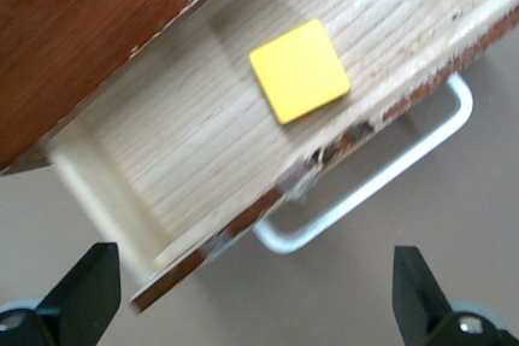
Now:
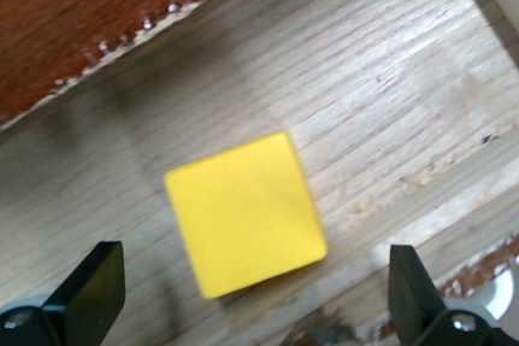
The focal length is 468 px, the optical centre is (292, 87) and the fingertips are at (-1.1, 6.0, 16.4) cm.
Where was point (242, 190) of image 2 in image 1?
[296, 56]
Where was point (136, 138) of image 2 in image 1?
[224, 46]
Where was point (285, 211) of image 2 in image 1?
[323, 64]
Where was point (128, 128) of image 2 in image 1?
[218, 40]
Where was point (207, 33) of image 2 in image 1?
out of view
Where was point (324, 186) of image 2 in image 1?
[349, 61]
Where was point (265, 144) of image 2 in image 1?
[307, 25]
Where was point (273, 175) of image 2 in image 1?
[313, 44]
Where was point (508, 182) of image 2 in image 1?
[460, 35]
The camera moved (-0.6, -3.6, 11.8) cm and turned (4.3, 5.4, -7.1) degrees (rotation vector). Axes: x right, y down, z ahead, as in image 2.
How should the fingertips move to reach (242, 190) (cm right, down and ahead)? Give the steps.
In image 1: (296, 56)
Lens distortion: small
With the camera's turn undone = (296, 56) rotated by (-4.3, -5.4, 7.1) degrees = (254, 89)
Disparity in y = 89 - 190 = -101 px
Pixels from centre = 89 - 87 = 2 px
Depth = (focal length * move down - pixels from centre * move ahead) / disparity = (468 * (-3.6) - 2 * 11.8) / (-101) = (-1684.8 - 23.6) / (-101) = -1708.4 / (-101) = 16.9 cm
Right of the camera = (x - centre x) * depth / focal length = (242 - 292) * 16.9 / 468 = -1.8 cm
Down from the camera = (y - centre y) * depth / focal length = (190 - 87) * 16.9 / 468 = 3.7 cm
From the fingertips = (right, down, depth) - fingertips = (-1.8, 3.7, 16.9) - (-1.1, 6.0, 16.4) = (-0.7, -2.3, 0.5) cm
Between the fingers? no
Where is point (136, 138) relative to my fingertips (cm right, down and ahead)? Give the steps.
In image 1: (224, 46)
Lens distortion: small
With the camera's turn undone = (224, 46) rotated by (-4.3, -5.4, 7.1) degrees = (182, 70)
Disparity in y = 70 - 138 = -68 px
Pixels from centre = 70 - 87 = -17 px
Depth = (focal length * move down - pixels from centre * move ahead) / disparity = (468 * (-3.6) - (-17) * 11.8) / (-68) = (-1684.8 - (-200.6)) / (-68) = -1484.2 / (-68) = 21.8 cm
Right of the camera = (x - centre x) * depth / focal length = (136 - 292) * 21.8 / 468 = -7.3 cm
Down from the camera = (y - centre y) * depth / focal length = (138 - 87) * 21.8 / 468 = 2.4 cm
From the fingertips = (right, down, depth) - fingertips = (-7.3, 2.4, 21.8) - (-1.1, 6.0, 16.4) = (-6.2, -3.6, 5.4) cm
Between the fingers? no
